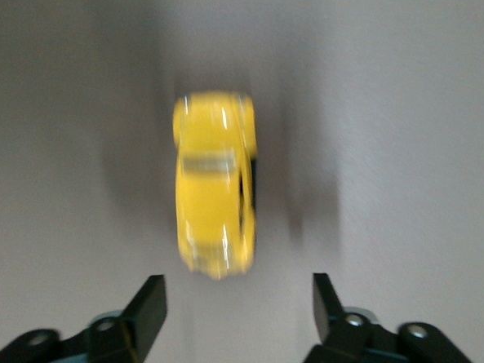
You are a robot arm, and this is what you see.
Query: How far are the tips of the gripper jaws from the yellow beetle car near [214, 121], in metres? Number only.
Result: 0.084
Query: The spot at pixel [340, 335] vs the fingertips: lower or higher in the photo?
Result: lower
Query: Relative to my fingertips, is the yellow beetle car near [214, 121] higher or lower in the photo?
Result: higher
